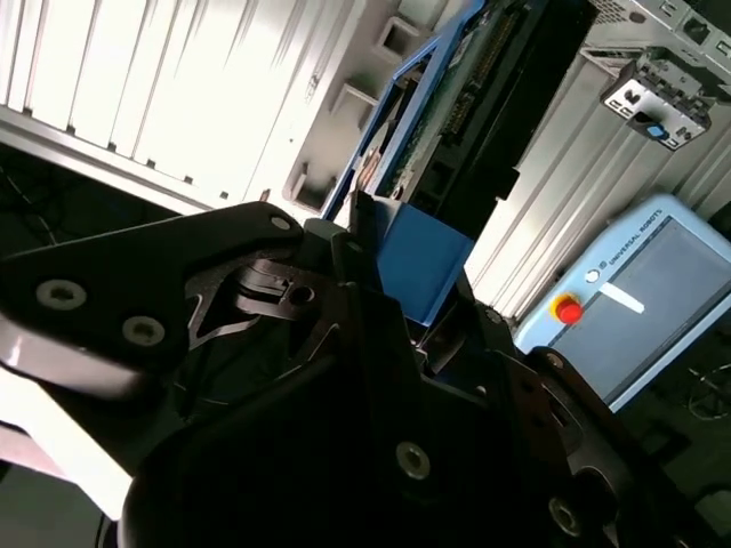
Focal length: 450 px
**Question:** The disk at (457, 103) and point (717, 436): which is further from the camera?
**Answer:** Point (717, 436).

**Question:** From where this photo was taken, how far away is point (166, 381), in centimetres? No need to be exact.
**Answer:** 7cm.

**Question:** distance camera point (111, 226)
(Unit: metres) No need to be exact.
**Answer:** 1.34m.

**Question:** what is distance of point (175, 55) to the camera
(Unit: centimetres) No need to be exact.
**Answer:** 43cm.

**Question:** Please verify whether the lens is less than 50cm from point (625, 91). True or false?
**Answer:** True.

